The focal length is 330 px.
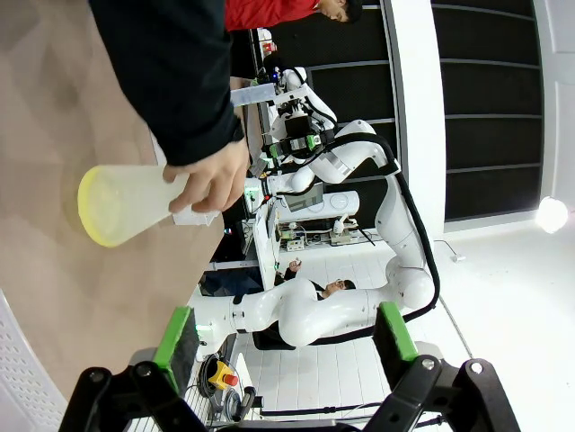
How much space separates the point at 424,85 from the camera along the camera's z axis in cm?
405.8

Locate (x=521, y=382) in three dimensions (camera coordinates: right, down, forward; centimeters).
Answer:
(228.4, 154.5, 228.1)

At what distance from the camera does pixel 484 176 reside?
458.3 cm

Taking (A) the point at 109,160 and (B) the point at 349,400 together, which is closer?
(A) the point at 109,160

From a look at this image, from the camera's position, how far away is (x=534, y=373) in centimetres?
229.6

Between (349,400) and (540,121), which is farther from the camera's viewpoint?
(540,121)

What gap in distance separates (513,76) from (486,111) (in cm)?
77.2

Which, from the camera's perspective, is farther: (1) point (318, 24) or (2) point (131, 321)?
(1) point (318, 24)

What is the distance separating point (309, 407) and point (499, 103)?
4850 mm

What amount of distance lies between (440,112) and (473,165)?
1054 millimetres

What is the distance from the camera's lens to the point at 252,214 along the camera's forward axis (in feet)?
6.772

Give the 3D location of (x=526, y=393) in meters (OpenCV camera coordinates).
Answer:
(2.266, 1.608, 2.135)

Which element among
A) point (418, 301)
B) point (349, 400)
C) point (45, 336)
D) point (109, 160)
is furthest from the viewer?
point (349, 400)

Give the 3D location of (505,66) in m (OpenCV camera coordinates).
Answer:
(3.323, -2.361, 3.720)

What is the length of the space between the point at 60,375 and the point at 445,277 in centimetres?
458.7

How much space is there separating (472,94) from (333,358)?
409.6 centimetres

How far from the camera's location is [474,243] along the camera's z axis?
4640 millimetres

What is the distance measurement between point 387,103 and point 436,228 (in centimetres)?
218.4

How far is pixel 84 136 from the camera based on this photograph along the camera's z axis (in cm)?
37.1

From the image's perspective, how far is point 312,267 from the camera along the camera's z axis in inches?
192.69

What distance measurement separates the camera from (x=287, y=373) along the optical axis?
10.250 feet

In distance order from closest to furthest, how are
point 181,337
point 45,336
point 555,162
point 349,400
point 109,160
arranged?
point 181,337
point 45,336
point 109,160
point 349,400
point 555,162

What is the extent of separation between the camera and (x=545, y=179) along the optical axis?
4.290 meters
